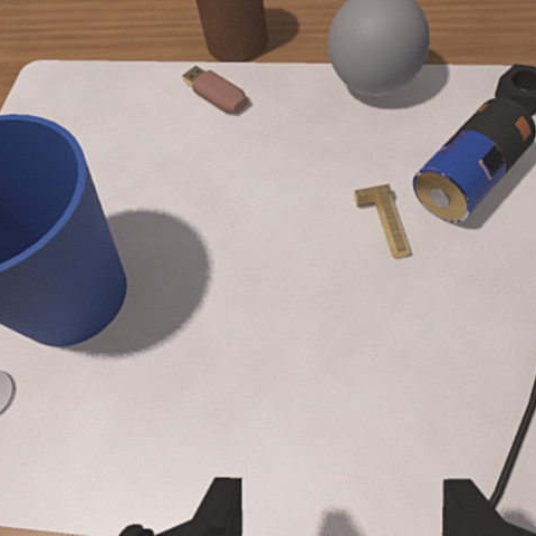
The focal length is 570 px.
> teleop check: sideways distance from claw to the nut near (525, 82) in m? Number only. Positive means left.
-0.116
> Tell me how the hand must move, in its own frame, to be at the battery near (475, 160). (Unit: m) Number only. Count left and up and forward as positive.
-0.069, 0.109, 0.116
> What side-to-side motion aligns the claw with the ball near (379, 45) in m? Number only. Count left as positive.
-0.027
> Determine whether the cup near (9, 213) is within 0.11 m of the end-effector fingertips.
no
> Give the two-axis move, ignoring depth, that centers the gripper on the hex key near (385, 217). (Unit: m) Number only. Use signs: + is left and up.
-0.029, 0.082
